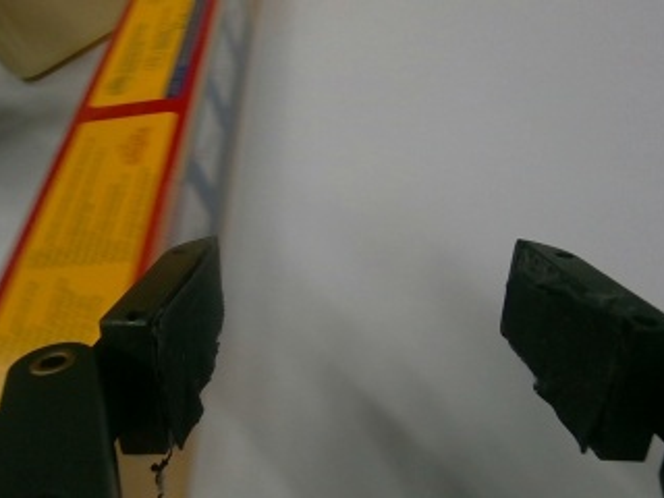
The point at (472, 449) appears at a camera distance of 5.7 inches.
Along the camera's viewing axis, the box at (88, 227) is 5.7 inches out.
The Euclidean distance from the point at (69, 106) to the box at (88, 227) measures 7.6 inches.
